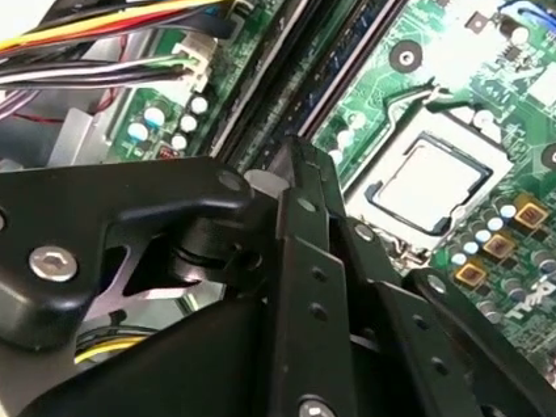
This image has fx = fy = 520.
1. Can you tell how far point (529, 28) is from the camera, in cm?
Roughly 18 cm.
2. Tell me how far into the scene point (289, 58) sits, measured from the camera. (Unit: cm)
Close to 19 cm.
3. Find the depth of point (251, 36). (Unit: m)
0.18 m from the camera.
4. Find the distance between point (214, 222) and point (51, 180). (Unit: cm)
It's about 3 cm.
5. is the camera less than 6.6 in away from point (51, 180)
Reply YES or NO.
YES
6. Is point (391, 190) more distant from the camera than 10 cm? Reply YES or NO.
YES
